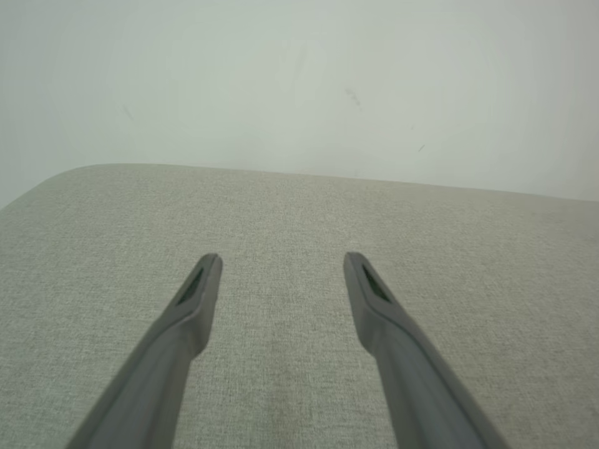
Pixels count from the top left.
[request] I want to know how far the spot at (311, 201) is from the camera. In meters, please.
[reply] I'd estimate 0.341 meters.
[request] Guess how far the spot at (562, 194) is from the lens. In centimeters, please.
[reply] It's about 70.2 centimeters away.
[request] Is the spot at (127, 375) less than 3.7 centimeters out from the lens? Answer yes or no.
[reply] No
